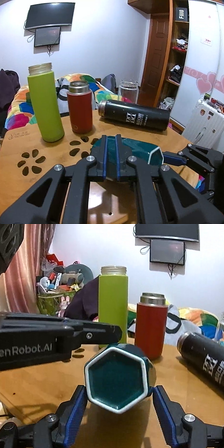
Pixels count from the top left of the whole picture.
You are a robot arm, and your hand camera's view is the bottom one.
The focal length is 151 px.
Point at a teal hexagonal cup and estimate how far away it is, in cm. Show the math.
Position in the image: (118, 383)
Endpoints: (98, 354), (137, 403)
Apparent size = √((137 - 98)² + (403 - 354)²) = 63 px
Actual size ≈ 4.3 cm
Depth = focal length · actual size / apparent size = 151 · 4.3 / 63 = 10.3 cm
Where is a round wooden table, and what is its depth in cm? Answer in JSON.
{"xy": [183, 385], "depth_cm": 22.2}
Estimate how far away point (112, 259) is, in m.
1.650
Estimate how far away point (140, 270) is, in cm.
161.0
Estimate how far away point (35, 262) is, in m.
1.611
